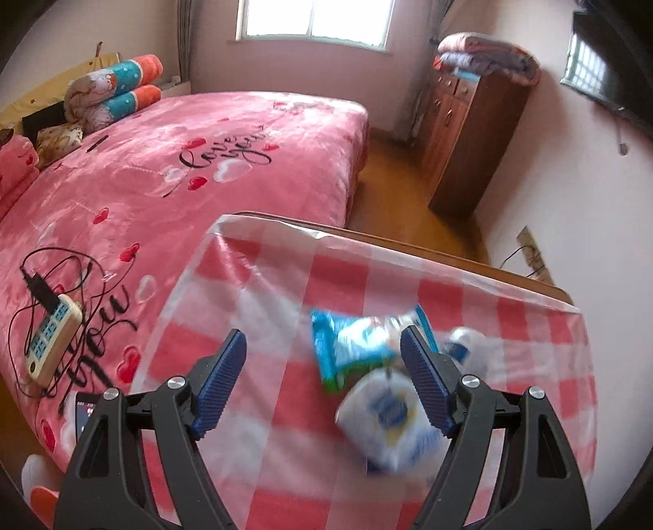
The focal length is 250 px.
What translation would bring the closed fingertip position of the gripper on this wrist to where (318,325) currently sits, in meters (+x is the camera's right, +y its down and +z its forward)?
(-0.003, 0.013, 0.067)

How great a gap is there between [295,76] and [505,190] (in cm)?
197.2

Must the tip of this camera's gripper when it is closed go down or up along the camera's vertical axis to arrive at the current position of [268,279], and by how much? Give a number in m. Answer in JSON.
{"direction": "up", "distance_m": 0.022}

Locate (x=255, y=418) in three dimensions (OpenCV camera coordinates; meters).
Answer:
(-0.050, 0.113, 0.158)

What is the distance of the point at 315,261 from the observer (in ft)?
0.818

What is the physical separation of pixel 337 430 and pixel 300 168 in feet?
1.739

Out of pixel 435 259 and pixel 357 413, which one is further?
pixel 435 259

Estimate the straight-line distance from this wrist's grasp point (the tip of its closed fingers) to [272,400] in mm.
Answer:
86

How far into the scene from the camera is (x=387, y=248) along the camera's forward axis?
27.2 centimetres

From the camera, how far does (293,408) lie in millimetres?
167

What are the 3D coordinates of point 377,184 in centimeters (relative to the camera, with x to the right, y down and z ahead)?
(34.4, -51.6, 149.8)

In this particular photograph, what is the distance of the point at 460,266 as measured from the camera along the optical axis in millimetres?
276

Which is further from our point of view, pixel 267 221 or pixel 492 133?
pixel 492 133

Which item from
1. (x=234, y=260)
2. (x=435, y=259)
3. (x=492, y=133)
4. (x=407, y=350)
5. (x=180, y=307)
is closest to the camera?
(x=407, y=350)

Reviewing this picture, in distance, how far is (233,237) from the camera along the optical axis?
0.258 metres

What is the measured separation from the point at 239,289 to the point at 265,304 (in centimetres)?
2.9

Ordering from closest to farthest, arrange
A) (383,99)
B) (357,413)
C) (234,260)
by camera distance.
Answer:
1. (357,413)
2. (234,260)
3. (383,99)

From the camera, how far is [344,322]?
7.65 inches

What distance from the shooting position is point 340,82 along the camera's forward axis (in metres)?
1.801

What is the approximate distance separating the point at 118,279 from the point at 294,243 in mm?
332

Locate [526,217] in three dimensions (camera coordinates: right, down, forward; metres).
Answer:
(0.919, -0.220, 0.839)

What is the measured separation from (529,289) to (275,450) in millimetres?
371

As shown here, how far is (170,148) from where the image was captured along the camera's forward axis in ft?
2.045

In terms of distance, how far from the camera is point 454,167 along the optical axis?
3.886 ft

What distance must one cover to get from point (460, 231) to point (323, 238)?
4.470ft

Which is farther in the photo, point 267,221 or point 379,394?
point 267,221

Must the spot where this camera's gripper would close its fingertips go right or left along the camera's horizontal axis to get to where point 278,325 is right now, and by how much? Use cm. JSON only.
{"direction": "left", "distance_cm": 3.8}
